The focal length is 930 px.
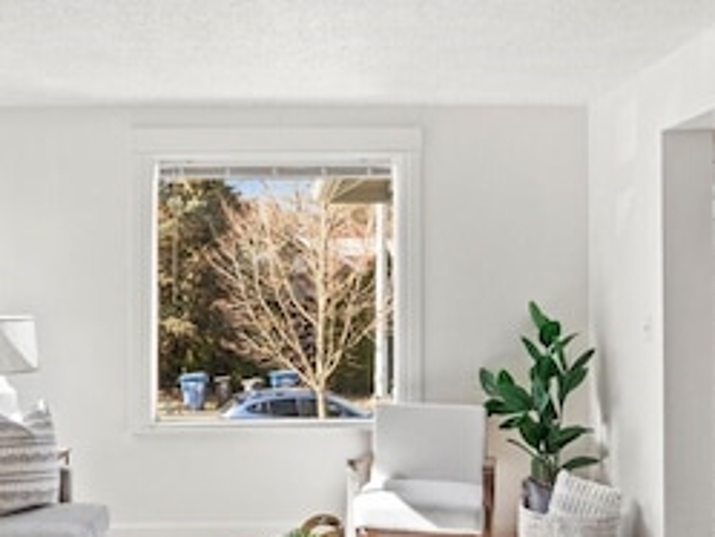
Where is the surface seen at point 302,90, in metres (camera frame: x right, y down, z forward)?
(-0.29, -0.90, 4.96)

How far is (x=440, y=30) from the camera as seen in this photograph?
13.1ft

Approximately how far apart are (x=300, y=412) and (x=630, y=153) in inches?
88.5

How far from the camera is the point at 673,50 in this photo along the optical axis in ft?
14.3

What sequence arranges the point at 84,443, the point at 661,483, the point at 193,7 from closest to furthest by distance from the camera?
the point at 193,7 → the point at 661,483 → the point at 84,443

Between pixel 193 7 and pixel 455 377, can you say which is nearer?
pixel 193 7

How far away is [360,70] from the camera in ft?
15.0

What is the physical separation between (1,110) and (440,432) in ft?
9.95

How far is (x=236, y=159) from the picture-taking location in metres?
5.35

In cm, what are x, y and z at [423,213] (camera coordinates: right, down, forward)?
(36, -29, 539)

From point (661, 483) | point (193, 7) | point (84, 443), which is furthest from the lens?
point (84, 443)

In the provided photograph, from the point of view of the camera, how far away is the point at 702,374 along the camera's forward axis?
440cm

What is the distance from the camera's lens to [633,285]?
4802 mm

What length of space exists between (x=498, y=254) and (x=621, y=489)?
1.47 m

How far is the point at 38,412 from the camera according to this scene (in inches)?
164

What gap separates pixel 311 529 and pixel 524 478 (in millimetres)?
2432

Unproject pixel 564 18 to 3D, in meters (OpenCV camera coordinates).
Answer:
(0.81, -0.97, 3.91)

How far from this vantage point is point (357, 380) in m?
5.42

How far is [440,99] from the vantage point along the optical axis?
207 inches

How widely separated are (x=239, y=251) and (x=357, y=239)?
2.24 feet

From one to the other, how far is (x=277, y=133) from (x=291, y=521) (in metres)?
2.20

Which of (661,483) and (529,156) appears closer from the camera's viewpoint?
(661,483)

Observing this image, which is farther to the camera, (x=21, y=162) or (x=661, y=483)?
(x=21, y=162)
